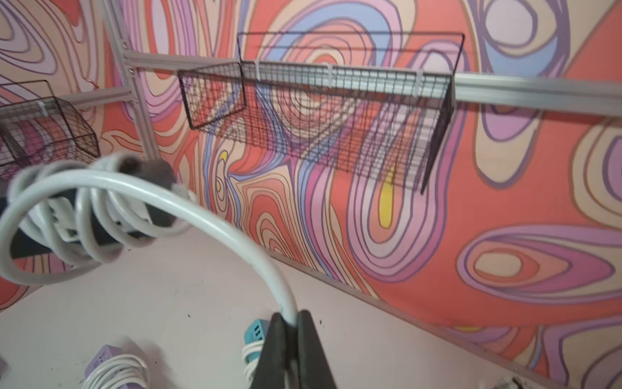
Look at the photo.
Pixel 418,101 is at a depth of 40.2 centimeters.
The camera is separated from pixel 354,364 by 47.7 centimeters.
Between pixel 67,378 and pixel 123,66, the lens is nearest to pixel 67,378.
The distance between the lens and pixel 364,181 is 52.4 centimeters.
The actual distance between pixel 302,138 and pixel 354,364 is close to 43.4 centimeters.
In camera coordinates, pixel 437,337 has a depth of 53.9 centimeters.
Pixel 302,138 appears at a camera distance of 53.7 centimeters.
